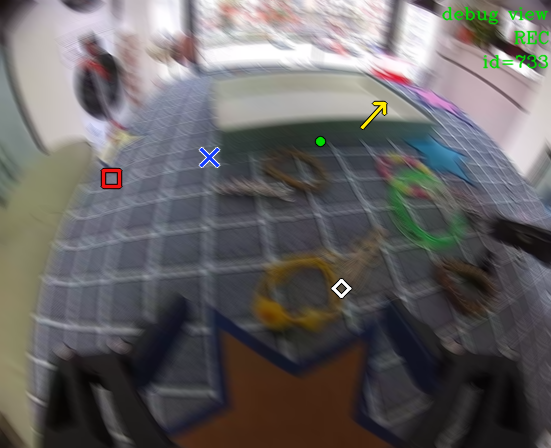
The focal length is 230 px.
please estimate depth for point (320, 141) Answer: 23.3 centimetres
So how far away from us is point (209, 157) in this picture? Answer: 22.9 centimetres
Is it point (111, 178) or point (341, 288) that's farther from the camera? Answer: Point (111, 178)
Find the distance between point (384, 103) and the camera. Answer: 33.0 centimetres
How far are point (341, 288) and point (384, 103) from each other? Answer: 35.1 centimetres
